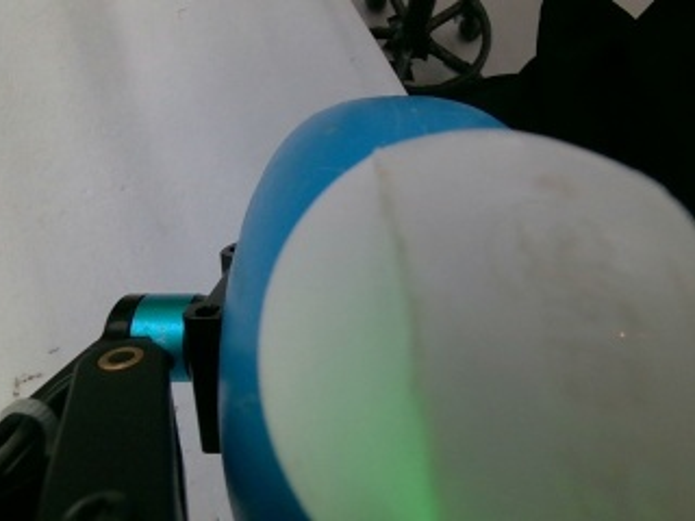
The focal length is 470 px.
<question>Which would the camera see as farther away: the spot at pixel <7, 194> or the spot at pixel <670, 57>?</question>
<answer>Farther: the spot at pixel <670, 57></answer>
<question>Is the gap between the camera and the spot at pixel <79, 270> smaller than 12 centimeters? Answer yes or no.</question>
<answer>no</answer>
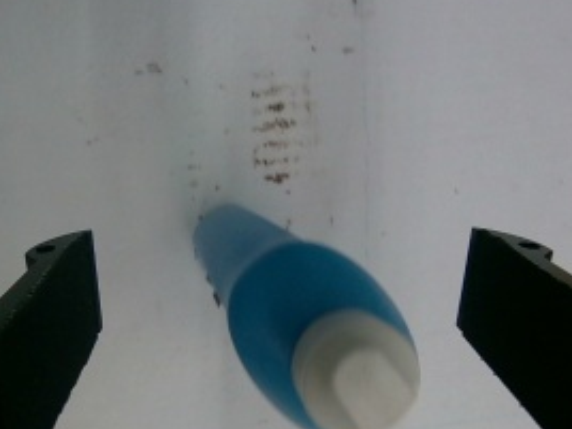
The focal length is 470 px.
<question>Which would the camera see as farther away: the spot at pixel <457, 368> or the upright blue bottle at <299, 312>?</question>
<answer>Farther: the spot at pixel <457, 368></answer>
<question>Is the gap between the camera and the spot at pixel <75, 359> smaller than 5.4 centimeters? Answer yes or no.</question>
<answer>no</answer>
